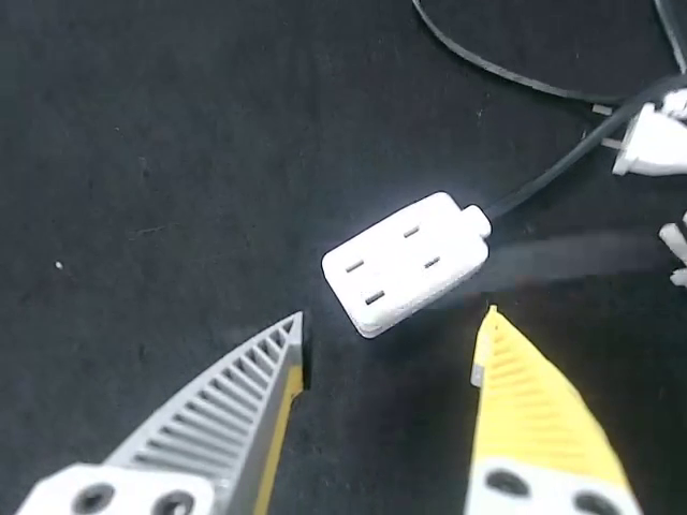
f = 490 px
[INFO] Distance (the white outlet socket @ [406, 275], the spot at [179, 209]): 9.2 centimetres.
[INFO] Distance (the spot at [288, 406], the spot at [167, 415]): 2.8 centimetres.
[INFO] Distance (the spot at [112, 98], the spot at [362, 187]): 11.2 centimetres.
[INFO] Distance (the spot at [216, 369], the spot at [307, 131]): 11.6 centimetres.
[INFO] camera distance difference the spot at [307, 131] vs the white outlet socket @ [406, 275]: 3.7 centimetres.
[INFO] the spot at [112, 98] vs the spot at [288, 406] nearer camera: The spot at [288, 406].
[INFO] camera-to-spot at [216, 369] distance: 10.2 centimetres.
